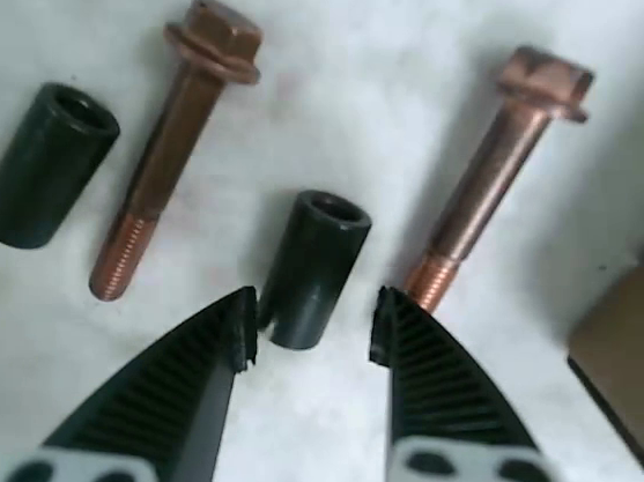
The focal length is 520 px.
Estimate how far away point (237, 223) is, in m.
0.126
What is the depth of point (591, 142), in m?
0.115
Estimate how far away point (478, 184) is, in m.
0.111
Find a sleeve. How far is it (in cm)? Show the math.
Pixel: (317, 256)
Edge pixels: (276, 345), (340, 196)
Apparent size = sqrt((340 - 276)^2 + (345 - 196)^2) = 162 px
Real size ≈ 4.0 cm
Depth = focal length * real size / apparent size = 520 * 4.0 / 162 = 12.8 cm
